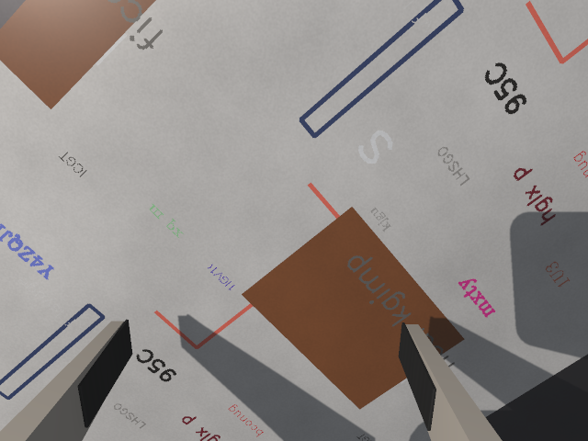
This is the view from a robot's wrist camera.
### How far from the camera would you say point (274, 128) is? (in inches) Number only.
4.9

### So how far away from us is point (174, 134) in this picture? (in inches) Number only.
4.9

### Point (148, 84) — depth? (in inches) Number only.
4.7

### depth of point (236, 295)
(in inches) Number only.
5.7

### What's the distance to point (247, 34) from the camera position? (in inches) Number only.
4.6

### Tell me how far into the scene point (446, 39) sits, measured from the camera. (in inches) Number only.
4.7

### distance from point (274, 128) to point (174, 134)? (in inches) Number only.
1.2

